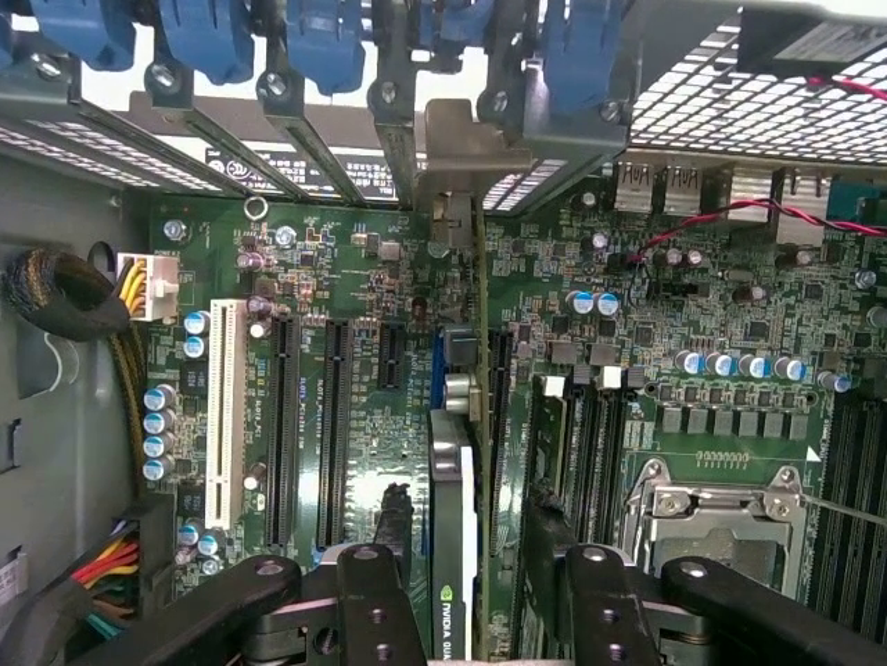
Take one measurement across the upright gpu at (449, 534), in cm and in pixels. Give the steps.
Real size ≈ 1.3 cm
Endpoints: (431, 534), (477, 534)
Size in the image = 477 - 431 = 46 px
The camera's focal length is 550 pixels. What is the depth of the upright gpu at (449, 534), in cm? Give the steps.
Distance from the camera = focal length · real size / size in the image = 550 · 1.3 / 46 = 15.5 cm
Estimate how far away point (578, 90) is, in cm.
9.2
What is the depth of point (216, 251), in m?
0.208
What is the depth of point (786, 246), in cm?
21.1
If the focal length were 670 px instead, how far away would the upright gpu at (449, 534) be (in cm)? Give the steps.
Distance from the camera = focal length · real size / size in the image = 670 · 1.3 / 46 = 18.9 cm
